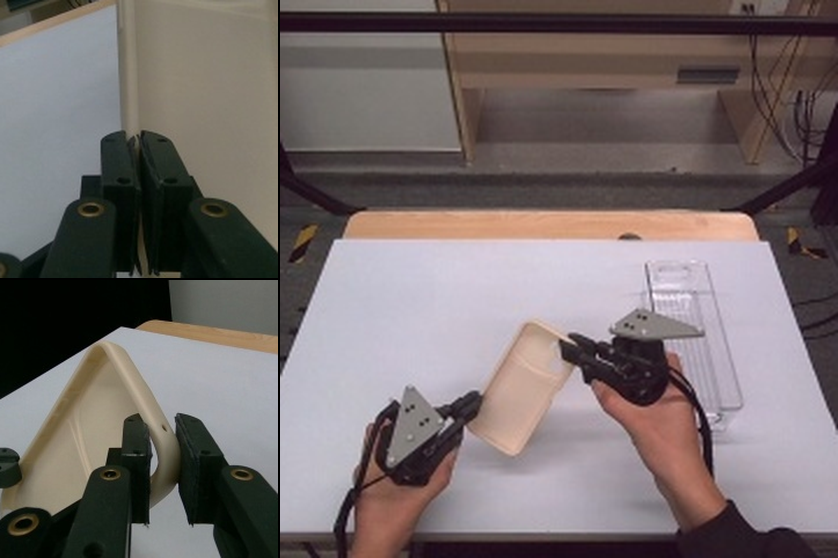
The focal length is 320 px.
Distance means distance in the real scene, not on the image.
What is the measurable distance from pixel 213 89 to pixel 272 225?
0.257 feet

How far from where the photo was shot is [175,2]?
18.9 cm

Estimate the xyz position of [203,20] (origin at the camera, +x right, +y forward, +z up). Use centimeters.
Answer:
(3.7, 19.3, 6.9)

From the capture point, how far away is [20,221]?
0.20 m

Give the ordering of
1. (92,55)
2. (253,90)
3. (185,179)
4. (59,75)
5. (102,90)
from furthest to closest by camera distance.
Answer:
(92,55), (59,75), (102,90), (253,90), (185,179)

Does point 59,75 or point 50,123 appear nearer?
point 50,123

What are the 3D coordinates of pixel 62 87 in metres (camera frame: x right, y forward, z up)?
(-0.080, 0.330, 0.053)

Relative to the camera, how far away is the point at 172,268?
3.27 inches

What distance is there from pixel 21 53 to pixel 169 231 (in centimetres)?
38.5

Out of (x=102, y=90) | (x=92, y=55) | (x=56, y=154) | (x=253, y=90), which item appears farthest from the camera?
(x=92, y=55)

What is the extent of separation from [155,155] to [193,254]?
30mm

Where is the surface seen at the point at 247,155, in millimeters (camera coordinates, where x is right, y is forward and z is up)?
(57, 180, -9)

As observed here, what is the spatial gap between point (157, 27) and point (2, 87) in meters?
0.22

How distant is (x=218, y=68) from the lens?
188 mm

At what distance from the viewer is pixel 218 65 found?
188 millimetres

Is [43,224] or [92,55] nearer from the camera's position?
[43,224]

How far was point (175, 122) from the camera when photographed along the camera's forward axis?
171mm

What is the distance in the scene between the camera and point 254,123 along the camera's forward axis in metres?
0.19

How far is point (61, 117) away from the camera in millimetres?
290

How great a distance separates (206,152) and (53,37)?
33.9 cm

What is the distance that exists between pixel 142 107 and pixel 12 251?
0.12m

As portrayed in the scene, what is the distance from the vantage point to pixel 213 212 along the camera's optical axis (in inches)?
2.95

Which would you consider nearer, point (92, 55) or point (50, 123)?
point (50, 123)
